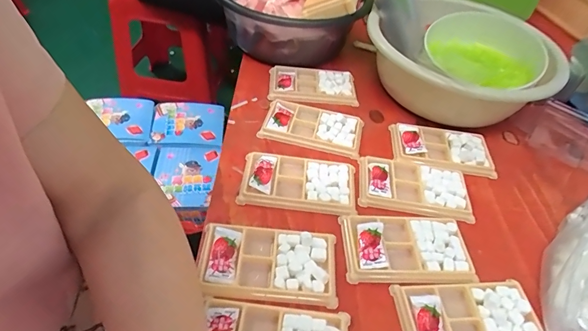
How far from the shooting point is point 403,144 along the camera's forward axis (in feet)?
1.673

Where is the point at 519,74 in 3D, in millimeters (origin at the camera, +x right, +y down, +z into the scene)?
(344, -139, 568)

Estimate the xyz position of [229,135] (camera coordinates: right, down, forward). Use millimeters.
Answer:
(-89, -41, 513)

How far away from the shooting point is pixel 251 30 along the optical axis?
583 millimetres

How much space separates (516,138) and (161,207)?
0.514 m

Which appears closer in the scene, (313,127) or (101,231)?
(101,231)

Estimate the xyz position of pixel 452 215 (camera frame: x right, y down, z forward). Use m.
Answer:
(0.185, 0.059, 0.436)

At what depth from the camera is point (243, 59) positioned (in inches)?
24.71

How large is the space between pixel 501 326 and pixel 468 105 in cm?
27.4

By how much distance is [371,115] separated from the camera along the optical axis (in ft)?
1.882

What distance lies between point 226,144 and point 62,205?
256 mm

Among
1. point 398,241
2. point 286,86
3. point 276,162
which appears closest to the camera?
point 398,241

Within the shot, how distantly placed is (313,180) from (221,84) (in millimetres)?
1093

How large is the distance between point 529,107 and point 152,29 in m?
1.634

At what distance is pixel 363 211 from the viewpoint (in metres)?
0.435

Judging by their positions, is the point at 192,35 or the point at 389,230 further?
the point at 192,35

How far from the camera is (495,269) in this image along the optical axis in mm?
417

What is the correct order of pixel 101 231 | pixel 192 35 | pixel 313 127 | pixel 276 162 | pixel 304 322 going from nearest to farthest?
pixel 101 231, pixel 304 322, pixel 276 162, pixel 313 127, pixel 192 35

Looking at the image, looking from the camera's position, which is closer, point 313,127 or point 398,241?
point 398,241

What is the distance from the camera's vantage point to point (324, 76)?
1.949 feet

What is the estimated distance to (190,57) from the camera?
1317mm

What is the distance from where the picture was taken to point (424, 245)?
402 millimetres

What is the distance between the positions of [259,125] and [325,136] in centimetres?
9.3
